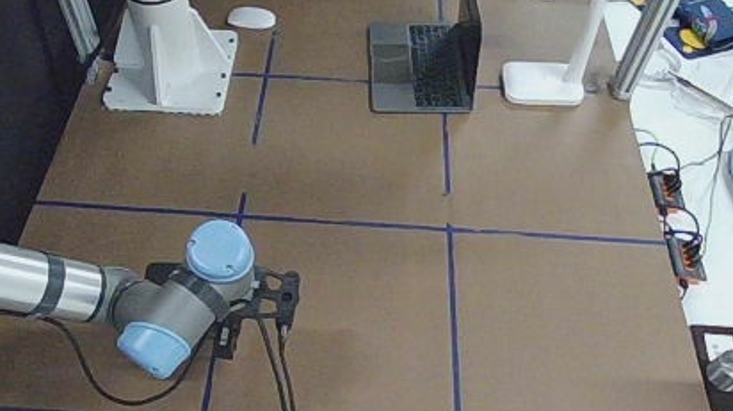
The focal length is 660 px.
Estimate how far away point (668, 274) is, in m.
1.184
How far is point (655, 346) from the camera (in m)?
1.097
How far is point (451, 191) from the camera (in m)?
1.291
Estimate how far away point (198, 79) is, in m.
1.452
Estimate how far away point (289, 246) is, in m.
1.217
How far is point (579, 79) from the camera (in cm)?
142.8
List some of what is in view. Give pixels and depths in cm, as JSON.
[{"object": "metal cylinder on box", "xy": [732, 370], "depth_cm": 108.0}, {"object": "usb hub with cables", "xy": [666, 182], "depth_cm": 139.0}, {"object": "blue printed pouch", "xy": [701, 20], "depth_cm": 171.9}, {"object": "white computer mouse", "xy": [241, 16], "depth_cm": 157.8}, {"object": "white desk lamp", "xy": [563, 82], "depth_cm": 144.0}]
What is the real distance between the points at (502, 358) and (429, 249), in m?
0.240
